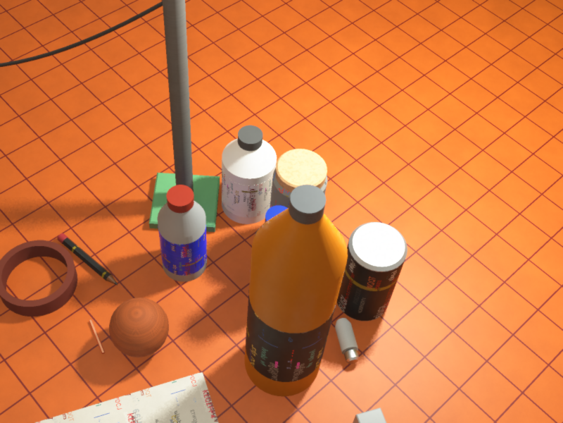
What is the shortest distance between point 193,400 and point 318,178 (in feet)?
0.934

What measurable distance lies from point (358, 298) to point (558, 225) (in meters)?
0.335

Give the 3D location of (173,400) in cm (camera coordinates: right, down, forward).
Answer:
(-12.0, 21.0, 83.0)

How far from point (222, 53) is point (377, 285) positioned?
20.18 inches

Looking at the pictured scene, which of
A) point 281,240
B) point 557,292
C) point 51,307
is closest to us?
point 281,240

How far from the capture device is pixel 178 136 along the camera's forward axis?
2.841 feet

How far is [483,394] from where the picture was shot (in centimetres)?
86.0

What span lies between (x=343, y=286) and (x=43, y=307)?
351 mm

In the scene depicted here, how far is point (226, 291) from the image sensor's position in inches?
36.11

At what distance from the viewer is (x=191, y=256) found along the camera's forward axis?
0.880 m

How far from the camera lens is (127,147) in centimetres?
104.3

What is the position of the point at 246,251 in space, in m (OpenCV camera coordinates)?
(-0.045, 0.051, 0.954)

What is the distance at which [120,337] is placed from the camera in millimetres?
814

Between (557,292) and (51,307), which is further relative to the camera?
(557,292)

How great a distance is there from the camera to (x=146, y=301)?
0.835 metres

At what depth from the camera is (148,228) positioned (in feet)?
3.166

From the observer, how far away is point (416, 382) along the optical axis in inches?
33.98

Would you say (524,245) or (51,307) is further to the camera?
(524,245)

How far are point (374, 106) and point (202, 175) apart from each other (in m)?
0.295

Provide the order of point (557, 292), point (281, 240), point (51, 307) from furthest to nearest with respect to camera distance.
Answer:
point (557, 292) > point (51, 307) > point (281, 240)

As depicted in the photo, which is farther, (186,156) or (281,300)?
(186,156)

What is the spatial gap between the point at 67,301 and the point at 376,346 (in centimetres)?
37.4

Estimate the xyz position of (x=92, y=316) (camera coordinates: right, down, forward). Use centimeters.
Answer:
(-22.4, 12.4, 88.5)
